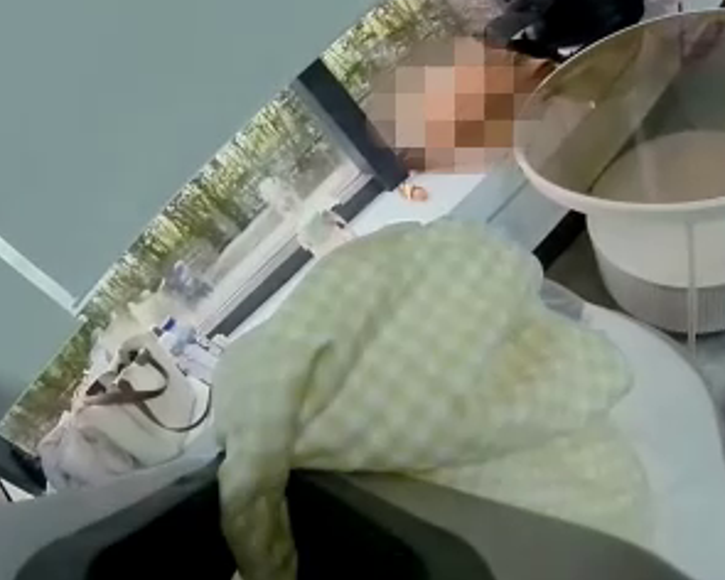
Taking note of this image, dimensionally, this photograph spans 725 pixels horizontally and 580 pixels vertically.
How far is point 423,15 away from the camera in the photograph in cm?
109.9

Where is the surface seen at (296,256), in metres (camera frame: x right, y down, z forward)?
(-0.188, -0.096, 1.056)

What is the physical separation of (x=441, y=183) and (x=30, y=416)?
1.658 meters

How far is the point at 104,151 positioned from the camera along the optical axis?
25.92 inches

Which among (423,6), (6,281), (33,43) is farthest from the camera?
(423,6)

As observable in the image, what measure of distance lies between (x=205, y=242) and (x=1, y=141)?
2.454 feet

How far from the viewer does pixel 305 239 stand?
79.7cm

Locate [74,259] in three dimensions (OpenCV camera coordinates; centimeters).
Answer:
(-68.8, -7.2, 71.9)

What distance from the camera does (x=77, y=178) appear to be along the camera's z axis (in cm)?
65.4

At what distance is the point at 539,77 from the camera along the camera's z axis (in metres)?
0.798

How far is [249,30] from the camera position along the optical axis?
68.5 centimetres

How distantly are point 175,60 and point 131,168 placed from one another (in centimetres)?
26.5

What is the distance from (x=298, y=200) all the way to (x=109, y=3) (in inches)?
31.22

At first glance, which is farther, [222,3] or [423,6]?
[423,6]

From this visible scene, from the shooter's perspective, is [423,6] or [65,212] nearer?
[65,212]

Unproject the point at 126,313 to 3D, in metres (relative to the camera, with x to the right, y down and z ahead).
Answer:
(-0.860, 0.095, 1.183)

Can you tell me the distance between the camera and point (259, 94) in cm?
75.1

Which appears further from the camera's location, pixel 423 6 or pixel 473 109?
pixel 423 6

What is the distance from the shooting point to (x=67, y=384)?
1.132 m

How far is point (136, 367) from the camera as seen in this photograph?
0.833 metres

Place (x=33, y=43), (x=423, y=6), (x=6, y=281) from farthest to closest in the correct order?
(x=423, y=6) → (x=6, y=281) → (x=33, y=43)

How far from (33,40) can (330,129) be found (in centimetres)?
75.1

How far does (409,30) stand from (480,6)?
275 mm
